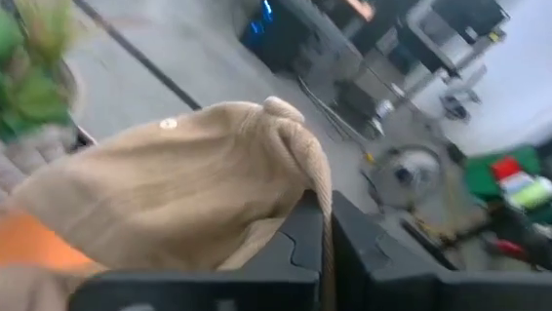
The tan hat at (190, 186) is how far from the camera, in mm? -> Approximately 143 millimetres.
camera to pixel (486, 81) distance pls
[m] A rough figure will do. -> Approximately 4.11 metres.
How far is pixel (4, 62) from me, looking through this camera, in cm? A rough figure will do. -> Approximately 20 centimetres.
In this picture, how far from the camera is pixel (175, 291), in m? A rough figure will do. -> Approximately 0.03 metres.
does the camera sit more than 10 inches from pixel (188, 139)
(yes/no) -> No.
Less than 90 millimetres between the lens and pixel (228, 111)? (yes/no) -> No.
